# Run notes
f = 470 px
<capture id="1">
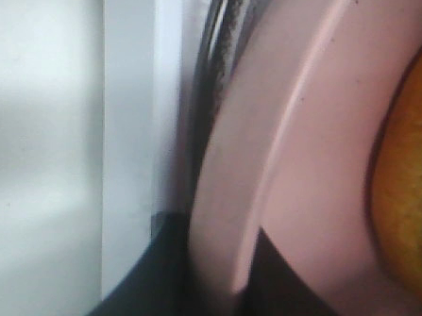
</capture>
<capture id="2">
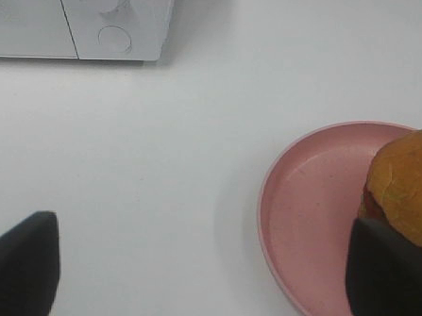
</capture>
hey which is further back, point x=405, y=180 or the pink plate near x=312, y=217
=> The pink plate near x=312, y=217, I'd say.
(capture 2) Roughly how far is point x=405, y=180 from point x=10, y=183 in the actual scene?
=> Around 33.0 cm, point to point.
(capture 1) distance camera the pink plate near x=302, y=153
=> The depth is 13.7 cm.
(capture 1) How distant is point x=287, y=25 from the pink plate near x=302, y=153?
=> My estimate is 5.8 cm.
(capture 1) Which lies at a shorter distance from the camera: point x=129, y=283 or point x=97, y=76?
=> Point x=129, y=283, by the look of it.
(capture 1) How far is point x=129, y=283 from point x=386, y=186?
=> That's roughly 9.9 cm.
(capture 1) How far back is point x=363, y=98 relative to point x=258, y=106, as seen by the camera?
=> by 6.2 cm
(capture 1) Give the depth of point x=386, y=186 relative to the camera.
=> 15.2 cm, roughly.
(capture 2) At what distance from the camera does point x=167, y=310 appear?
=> Somewhere near 35.6 cm.
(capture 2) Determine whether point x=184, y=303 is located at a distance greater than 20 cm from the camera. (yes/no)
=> Yes
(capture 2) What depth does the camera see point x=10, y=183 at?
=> The depth is 43.1 cm.
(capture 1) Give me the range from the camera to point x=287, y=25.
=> Its depth is about 8.4 cm.
